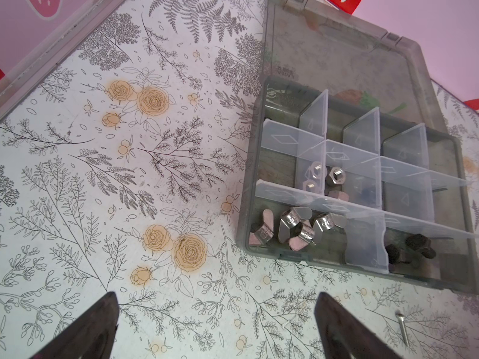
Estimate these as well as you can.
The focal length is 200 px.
i need the depth for the stubby silver screw at x=400, y=316
No need to be exact.
26 cm

Need to align with the stubby silver screw at x=400, y=316: what's my horizontal and vertical correction? No need to be exact.
23 cm right, then 17 cm down

